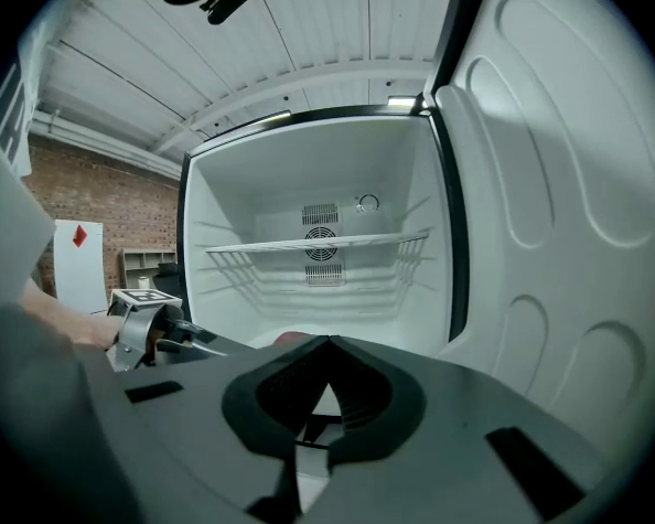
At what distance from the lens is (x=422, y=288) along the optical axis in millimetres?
235

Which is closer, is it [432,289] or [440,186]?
[440,186]

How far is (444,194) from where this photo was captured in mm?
156

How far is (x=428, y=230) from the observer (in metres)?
0.20

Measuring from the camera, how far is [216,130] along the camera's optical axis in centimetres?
172.8

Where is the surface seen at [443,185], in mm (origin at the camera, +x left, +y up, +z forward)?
(-131, 85, 154)

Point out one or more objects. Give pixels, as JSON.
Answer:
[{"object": "brick wall", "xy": [100, 191]}]

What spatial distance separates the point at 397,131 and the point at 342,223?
0.23 m

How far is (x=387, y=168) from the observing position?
10.84 inches

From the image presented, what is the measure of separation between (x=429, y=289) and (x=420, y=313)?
0.06m

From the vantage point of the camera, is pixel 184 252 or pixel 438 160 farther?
pixel 184 252

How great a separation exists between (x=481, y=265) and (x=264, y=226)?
17.21 inches

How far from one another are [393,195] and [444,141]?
0.21m

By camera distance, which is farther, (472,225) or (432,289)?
(432,289)

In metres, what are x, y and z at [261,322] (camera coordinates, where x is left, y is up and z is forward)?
(0.176, -0.163, 0.421)

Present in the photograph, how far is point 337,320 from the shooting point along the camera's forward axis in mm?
407

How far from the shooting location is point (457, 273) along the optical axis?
143 mm

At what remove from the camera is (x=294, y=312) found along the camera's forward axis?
42.2 centimetres
